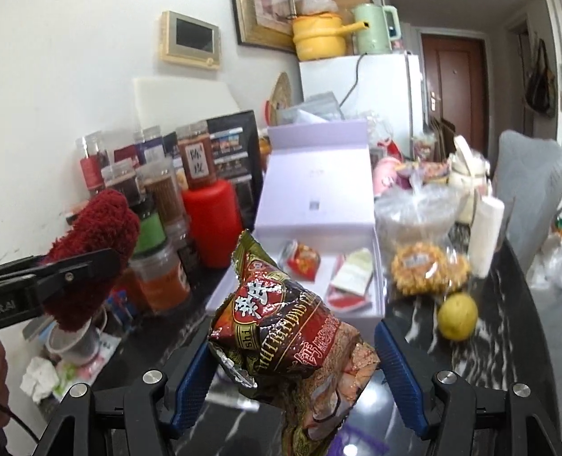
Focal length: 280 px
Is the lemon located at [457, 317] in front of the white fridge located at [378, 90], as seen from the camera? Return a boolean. true
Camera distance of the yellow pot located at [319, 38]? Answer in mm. 929
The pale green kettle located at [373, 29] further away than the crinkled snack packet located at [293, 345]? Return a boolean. true
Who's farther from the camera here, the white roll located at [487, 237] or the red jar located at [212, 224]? red jar
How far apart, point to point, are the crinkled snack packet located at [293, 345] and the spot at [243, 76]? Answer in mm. 966
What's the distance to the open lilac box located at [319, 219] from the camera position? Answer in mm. 489
